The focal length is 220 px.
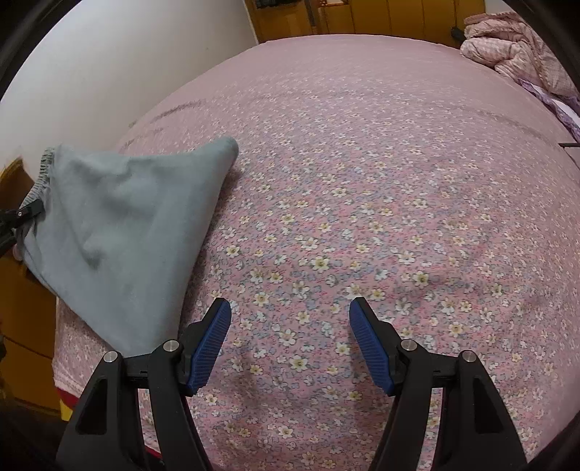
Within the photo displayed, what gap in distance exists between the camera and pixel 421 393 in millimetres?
48

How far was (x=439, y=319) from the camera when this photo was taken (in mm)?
112

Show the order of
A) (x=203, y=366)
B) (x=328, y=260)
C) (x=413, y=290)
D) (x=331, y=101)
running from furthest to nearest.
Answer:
(x=331, y=101)
(x=328, y=260)
(x=413, y=290)
(x=203, y=366)

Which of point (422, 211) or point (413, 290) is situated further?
point (422, 211)

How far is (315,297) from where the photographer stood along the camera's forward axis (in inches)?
5.45

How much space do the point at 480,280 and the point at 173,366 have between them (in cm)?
18.4

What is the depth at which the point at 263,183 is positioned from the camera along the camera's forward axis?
0.654 ft

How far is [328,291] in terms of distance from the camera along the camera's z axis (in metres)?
0.139

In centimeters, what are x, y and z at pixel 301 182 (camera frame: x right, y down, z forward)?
(0.9, -5.3, 19.2)

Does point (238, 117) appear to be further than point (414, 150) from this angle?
Yes

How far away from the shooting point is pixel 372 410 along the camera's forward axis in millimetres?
94

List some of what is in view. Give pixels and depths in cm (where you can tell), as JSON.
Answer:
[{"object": "pants", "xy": [119, 232]}, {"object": "bed", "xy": [362, 181], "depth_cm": 18.0}]

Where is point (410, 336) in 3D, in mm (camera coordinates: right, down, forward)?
(71, 55, 110)

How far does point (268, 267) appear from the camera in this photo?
0.155 m

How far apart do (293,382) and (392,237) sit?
0.381 ft

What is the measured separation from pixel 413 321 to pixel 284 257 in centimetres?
9.7

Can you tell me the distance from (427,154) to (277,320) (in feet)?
0.687

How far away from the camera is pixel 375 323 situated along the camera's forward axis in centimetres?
8.7
